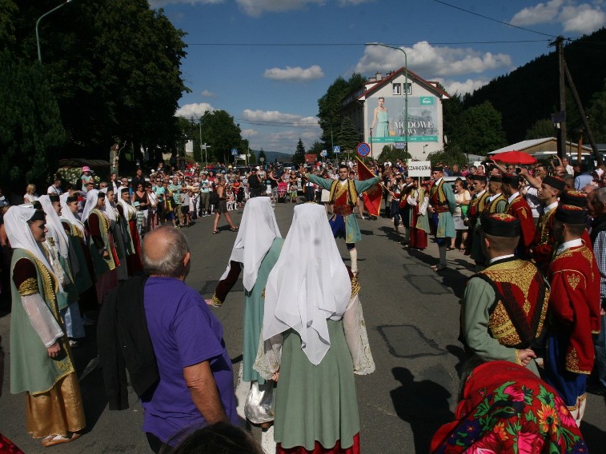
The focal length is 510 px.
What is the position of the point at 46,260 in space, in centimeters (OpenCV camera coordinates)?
(-225, 29, 450)

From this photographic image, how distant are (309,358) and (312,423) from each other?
0.39 m

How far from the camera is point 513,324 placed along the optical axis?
2.87 metres

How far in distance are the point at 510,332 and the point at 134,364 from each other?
6.70 feet

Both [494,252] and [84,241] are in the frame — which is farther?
[84,241]

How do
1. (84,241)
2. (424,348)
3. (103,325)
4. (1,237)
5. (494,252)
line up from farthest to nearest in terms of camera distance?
1. (1,237)
2. (84,241)
3. (424,348)
4. (494,252)
5. (103,325)

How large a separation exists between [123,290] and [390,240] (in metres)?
12.9

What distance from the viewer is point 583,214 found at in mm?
3702

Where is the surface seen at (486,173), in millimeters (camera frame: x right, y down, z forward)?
(6483, -1882, 17873)

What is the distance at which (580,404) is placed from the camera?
12.5 ft

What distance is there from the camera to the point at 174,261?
264 cm

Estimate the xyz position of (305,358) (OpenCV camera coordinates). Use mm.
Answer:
(15, 804, 3104)

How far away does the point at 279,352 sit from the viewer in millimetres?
3288

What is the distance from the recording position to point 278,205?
28.6 m

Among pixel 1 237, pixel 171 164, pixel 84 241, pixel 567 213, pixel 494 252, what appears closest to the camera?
pixel 494 252

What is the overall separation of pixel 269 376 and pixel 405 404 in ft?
6.60

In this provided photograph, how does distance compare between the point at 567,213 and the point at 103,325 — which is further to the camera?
the point at 567,213

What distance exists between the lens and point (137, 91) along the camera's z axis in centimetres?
3923

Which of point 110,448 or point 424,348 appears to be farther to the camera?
point 424,348

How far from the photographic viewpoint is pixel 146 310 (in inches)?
97.8

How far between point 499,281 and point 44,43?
31254 millimetres

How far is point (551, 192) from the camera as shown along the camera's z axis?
5.70 meters

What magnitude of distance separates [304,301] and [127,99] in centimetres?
3912
